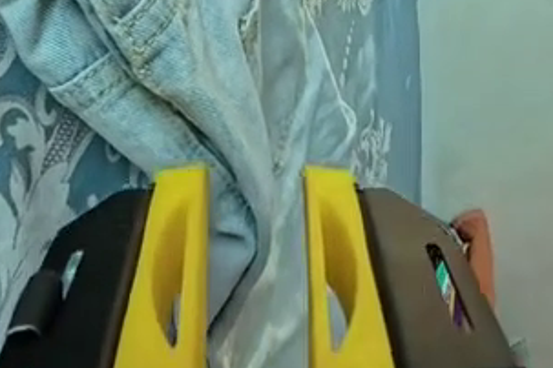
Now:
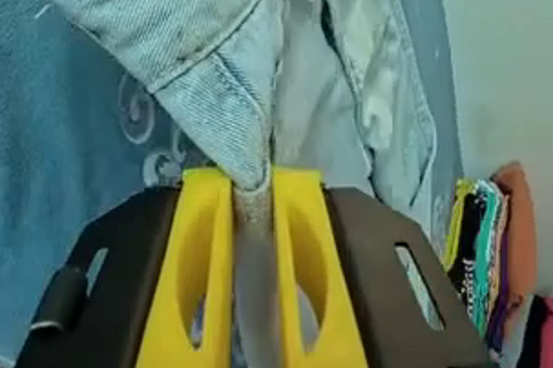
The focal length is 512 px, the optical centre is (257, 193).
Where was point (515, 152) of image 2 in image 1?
[478, 198]
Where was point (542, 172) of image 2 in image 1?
[505, 221]
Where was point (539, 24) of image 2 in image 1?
[518, 63]
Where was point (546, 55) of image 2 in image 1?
[522, 97]
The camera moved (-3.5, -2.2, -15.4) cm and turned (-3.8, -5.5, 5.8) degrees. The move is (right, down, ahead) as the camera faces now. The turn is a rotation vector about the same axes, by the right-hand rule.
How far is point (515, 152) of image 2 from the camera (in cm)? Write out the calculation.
Same point in image 1: (478, 198)
Lens distortion: too large to triangulate
Depth: about 174.8 cm
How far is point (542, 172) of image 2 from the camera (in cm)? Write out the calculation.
Same point in image 1: (505, 221)
Lens distortion: too large to triangulate
Depth: about 176.3 cm
